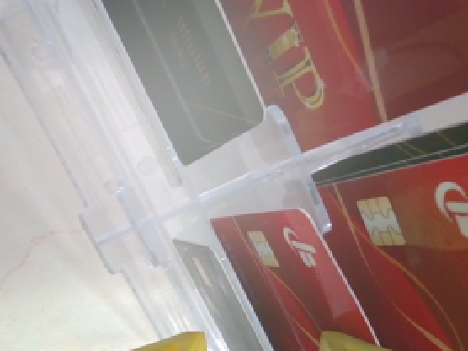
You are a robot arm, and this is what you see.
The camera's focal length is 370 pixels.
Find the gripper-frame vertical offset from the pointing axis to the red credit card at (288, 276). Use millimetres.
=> 16 millimetres up.
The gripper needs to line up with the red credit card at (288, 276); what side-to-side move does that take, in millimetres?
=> 6 millimetres right.
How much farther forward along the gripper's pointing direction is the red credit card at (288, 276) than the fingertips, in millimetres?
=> 10 millimetres.
